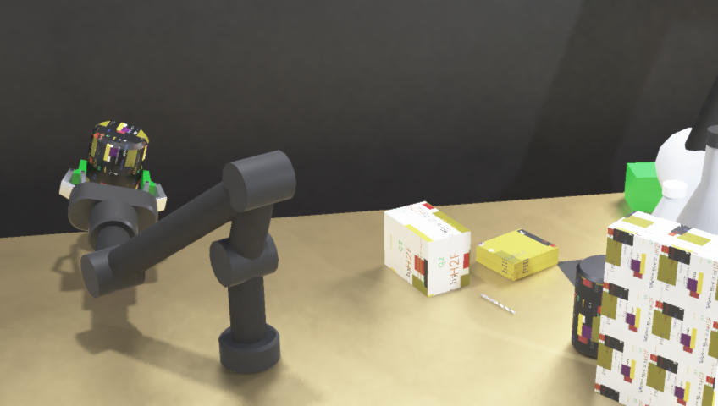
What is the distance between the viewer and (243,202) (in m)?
1.216

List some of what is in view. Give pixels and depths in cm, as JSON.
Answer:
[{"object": "jar", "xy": [116, 155], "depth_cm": 157.5}]

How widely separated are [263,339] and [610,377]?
1.350ft

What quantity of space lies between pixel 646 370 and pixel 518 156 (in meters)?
0.802

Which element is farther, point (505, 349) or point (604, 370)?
point (505, 349)

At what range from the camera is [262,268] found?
131.2cm

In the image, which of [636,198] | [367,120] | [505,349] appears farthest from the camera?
[367,120]

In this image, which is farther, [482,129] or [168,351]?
[482,129]

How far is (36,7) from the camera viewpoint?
1774 mm

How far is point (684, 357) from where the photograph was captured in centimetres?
119.9

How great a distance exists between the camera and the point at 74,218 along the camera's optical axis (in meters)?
1.498

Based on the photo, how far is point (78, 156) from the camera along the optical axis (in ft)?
6.176

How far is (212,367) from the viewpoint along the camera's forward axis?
1.366m

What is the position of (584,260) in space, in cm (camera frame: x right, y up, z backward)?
(27.6, -7.0, -137.0)

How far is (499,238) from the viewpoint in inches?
63.72

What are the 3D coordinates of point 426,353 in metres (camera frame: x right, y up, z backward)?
(0.084, -0.187, -1.388)

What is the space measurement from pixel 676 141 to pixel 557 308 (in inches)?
11.66

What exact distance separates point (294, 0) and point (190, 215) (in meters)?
0.652
